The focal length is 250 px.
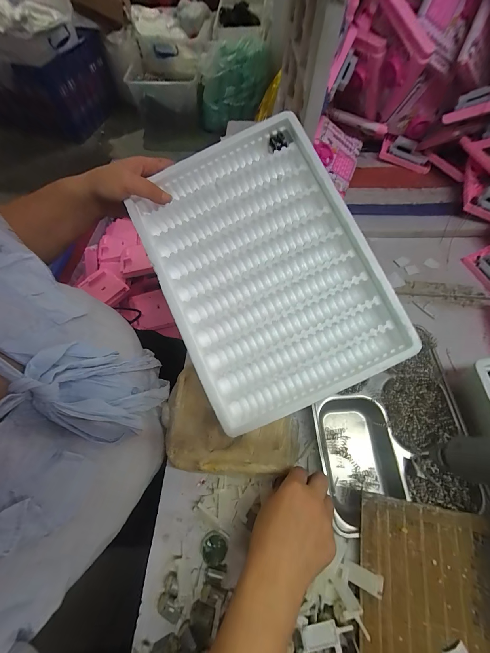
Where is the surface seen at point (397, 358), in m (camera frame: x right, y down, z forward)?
(0.175, 0.037, 0.292)

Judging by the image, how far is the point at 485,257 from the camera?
1.657 feet

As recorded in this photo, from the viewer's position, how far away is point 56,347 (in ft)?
0.705

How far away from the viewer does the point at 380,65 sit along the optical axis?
479mm

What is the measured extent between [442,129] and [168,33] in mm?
2419

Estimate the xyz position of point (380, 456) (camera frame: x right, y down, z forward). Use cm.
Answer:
(20.8, 19.9, 39.0)

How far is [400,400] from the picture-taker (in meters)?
0.372

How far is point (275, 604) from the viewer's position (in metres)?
0.216

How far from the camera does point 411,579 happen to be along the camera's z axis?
298 millimetres

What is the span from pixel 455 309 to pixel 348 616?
0.510 meters

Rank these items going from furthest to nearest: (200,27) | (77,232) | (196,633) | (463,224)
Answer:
(200,27)
(463,224)
(77,232)
(196,633)

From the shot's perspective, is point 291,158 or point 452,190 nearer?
point 291,158

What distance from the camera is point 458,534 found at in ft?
1.027

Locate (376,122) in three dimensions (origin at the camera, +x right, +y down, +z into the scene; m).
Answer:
(0.312, -0.486, 0.607)

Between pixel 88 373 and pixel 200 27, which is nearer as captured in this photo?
pixel 88 373

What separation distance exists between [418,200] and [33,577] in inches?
32.58

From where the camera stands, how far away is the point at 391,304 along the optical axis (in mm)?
303

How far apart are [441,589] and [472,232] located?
2.098 feet

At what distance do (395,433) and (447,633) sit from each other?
20.4 centimetres

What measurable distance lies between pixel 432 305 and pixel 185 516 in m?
0.564

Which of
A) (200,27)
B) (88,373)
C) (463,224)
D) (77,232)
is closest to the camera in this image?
(88,373)

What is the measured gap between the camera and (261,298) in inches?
12.89
